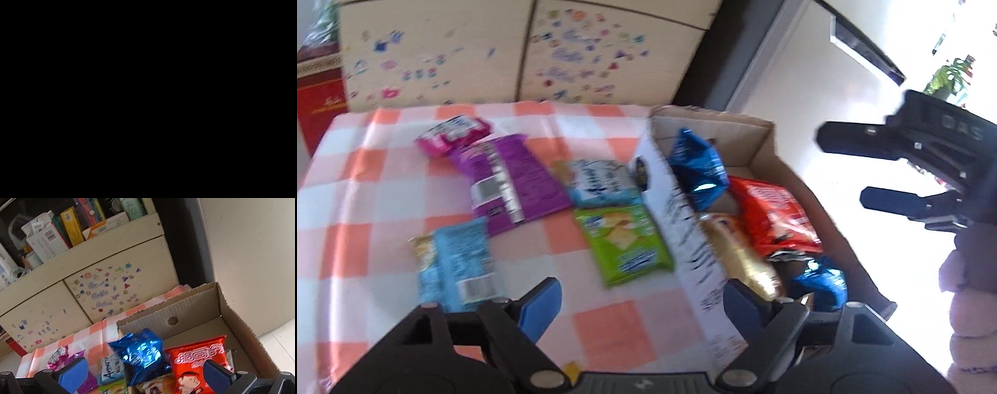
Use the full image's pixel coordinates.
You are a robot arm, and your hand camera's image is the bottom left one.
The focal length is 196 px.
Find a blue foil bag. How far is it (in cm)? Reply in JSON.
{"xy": [142, 355], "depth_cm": 26.2}
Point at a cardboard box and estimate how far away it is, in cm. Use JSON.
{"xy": [193, 306], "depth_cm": 33.6}
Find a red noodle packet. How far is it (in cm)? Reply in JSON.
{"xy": [194, 369], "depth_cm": 23.7}
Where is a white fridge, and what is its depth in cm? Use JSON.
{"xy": [269, 241], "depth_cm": 36.6}
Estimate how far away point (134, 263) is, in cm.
45.3
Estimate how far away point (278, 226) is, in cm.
34.4
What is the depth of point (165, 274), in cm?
48.9
